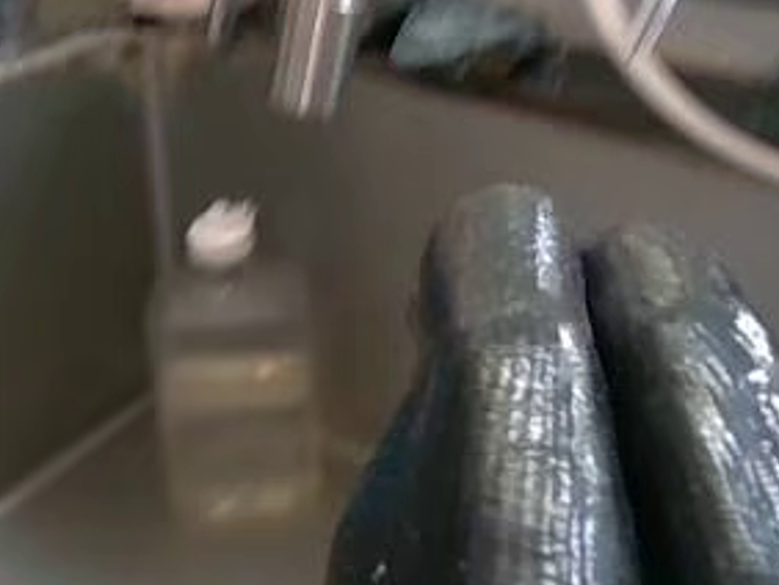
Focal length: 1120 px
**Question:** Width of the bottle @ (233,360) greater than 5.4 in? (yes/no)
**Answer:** No.

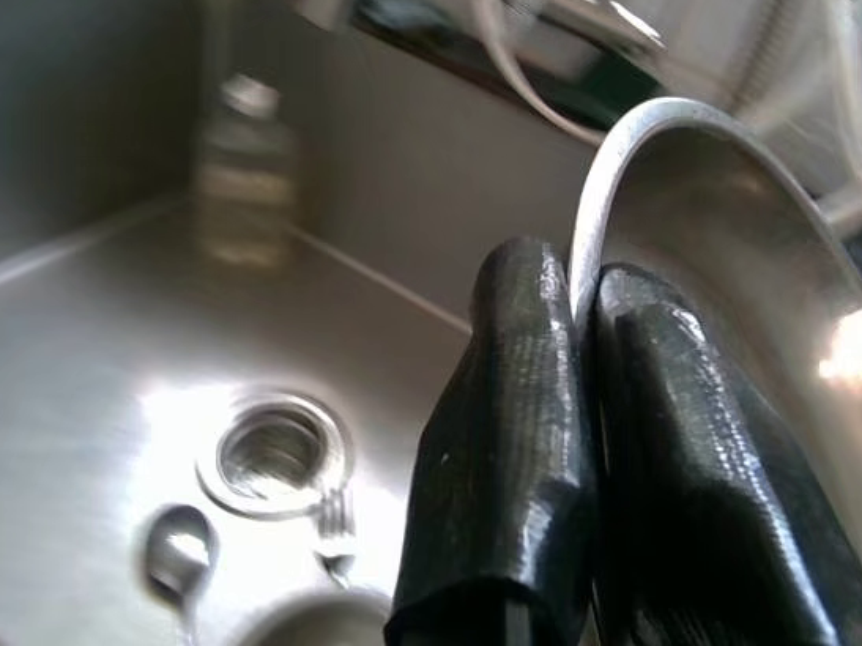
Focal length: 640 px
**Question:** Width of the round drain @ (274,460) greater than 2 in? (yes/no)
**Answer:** Yes.

